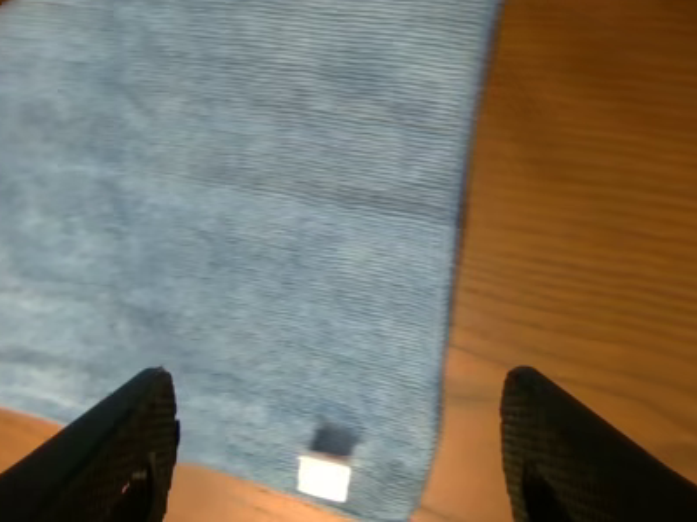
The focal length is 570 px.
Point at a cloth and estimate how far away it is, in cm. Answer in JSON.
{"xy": [156, 156], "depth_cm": 24.3}
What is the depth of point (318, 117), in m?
0.222
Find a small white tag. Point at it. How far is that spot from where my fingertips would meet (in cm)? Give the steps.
Where the fingertips would meet: pixel (330, 413), depth: about 9.5 cm
Small white tag: pixel (324, 472), depth: about 25.6 cm
Forward = object depth - fingertip depth = 25.6 - 9.5 = 16.1 cm
Right of the fingertips: about -0.3 cm
Down from the fingertips: about 8.6 cm
Total distance = sqrt(forward^2 + right^2 + down^2) = sqrt(16.1^2 + (-0.3)^2 + 8.6^2) = 18.3 cm
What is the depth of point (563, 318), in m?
0.213
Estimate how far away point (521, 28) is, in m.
0.196
